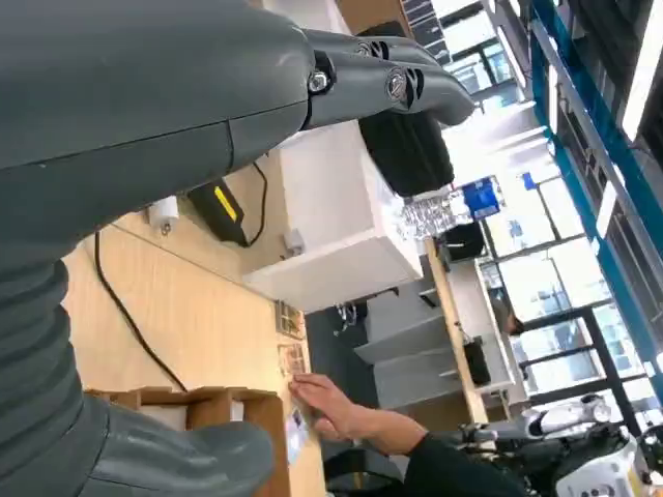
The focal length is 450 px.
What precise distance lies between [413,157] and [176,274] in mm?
386

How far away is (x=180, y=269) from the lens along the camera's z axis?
23.56 inches

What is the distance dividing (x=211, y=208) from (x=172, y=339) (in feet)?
0.597

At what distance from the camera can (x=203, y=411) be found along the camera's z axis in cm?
51.8

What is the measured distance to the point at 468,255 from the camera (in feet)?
8.911

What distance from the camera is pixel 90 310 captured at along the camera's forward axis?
456 millimetres

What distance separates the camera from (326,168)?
95.9 cm

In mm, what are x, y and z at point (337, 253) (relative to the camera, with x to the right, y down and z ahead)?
(10, 7, 664)

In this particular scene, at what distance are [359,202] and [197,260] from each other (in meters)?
0.368

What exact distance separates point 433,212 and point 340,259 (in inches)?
6.46

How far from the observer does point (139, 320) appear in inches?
19.99

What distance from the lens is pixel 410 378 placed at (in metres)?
2.570

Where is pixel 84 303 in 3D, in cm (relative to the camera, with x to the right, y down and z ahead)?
(-23.7, 5.4, 45.3)

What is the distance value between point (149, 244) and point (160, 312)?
83mm

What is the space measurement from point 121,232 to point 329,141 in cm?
55.2

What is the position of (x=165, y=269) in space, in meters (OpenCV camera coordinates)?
(-0.203, 0.026, 0.571)

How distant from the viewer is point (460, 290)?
266.5 centimetres

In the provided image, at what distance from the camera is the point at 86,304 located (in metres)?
0.454
